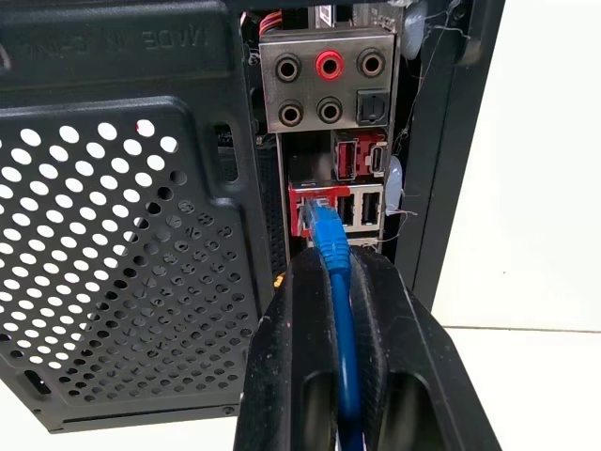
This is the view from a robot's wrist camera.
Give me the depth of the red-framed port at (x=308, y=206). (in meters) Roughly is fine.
0.13 m.

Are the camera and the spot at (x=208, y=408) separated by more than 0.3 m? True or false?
False.

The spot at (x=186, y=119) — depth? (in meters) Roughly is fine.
0.10 m.

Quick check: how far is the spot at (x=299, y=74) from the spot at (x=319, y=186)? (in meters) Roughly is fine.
0.04 m.

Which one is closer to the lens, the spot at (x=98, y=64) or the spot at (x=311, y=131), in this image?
The spot at (x=98, y=64).

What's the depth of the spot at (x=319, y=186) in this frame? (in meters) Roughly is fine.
0.13 m.

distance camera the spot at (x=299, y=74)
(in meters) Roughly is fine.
0.10 m.

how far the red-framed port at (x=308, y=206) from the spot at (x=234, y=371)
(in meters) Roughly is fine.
0.10 m.

